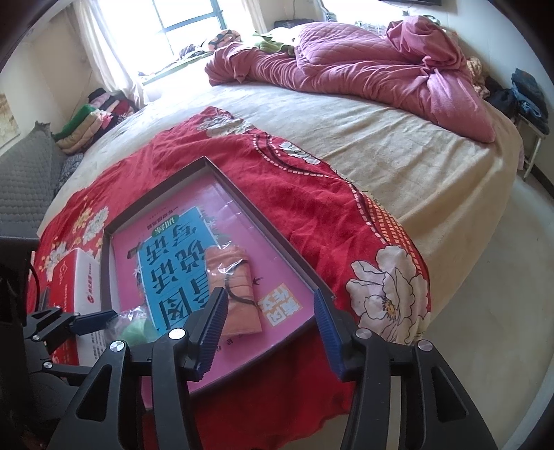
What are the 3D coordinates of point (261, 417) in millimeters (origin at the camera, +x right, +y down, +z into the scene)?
(-10, 150, 131)

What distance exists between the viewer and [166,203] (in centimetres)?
32.1

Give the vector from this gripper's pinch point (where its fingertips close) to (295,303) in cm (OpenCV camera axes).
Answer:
(1.9, 2.2, 5.4)

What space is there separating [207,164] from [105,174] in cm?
47.9

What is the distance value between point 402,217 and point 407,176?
0.082 meters

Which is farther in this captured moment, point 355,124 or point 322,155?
point 355,124

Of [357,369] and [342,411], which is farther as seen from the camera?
[342,411]

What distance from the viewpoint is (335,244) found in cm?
21.3

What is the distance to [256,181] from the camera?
29.0cm

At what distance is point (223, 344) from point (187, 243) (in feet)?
0.454

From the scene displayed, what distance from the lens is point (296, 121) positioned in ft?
1.306

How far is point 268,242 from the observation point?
0.754 ft

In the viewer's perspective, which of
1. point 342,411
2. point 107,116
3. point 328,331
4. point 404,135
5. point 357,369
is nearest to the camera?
point 357,369

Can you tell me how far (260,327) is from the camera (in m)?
0.169

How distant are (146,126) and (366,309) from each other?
1.092 m

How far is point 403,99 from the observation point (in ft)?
1.139

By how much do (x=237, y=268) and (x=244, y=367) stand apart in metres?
0.092

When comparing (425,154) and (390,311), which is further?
(425,154)

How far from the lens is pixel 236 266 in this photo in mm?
200

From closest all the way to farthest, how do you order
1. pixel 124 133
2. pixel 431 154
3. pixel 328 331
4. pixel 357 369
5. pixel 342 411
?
pixel 357 369 → pixel 328 331 → pixel 342 411 → pixel 431 154 → pixel 124 133

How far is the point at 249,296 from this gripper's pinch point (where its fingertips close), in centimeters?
6.1

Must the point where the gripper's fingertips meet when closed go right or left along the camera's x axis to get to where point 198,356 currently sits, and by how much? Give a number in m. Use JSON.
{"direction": "left", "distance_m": 0.030}

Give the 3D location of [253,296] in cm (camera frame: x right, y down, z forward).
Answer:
(-1.7, 5.4, 18.8)

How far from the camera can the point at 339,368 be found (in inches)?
2.64

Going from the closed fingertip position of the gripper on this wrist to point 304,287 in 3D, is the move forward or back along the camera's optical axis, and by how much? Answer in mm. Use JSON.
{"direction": "forward", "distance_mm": 61}

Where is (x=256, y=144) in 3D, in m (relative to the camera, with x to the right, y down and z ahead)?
(-0.028, -0.157, 0.337)

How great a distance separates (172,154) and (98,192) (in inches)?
12.16
